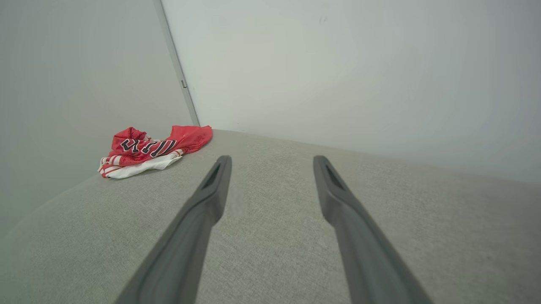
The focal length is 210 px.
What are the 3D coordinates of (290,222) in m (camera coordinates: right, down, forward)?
(0.027, 0.090, 0.254)

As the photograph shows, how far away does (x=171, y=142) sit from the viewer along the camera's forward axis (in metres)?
0.450

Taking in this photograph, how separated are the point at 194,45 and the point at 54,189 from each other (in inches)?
27.49

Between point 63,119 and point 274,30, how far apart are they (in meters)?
0.719

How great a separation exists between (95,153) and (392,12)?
0.980 m

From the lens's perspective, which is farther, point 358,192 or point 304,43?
point 304,43

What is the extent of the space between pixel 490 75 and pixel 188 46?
0.924 meters

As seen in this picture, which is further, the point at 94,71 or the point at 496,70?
the point at 94,71

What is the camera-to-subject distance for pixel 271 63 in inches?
25.59

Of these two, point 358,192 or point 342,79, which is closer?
point 358,192

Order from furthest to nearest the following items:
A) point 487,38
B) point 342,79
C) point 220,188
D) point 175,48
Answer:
1. point 175,48
2. point 342,79
3. point 487,38
4. point 220,188

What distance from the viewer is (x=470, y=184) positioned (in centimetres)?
28.1

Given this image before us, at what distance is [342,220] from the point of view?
0.075m

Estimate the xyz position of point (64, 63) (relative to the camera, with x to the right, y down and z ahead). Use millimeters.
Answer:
(-637, -266, 609)

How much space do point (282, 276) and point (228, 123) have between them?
77.6cm

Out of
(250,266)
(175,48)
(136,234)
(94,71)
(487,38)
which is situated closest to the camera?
(250,266)

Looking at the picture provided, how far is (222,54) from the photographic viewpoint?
0.746 m

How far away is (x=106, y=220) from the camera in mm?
312

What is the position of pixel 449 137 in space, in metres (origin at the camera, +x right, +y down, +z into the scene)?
(0.415, -0.026, 0.460)

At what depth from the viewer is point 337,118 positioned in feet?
1.968

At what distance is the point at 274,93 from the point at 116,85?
57.8 centimetres

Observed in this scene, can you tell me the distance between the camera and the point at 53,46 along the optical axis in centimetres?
58.2

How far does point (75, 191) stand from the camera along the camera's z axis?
1.357ft
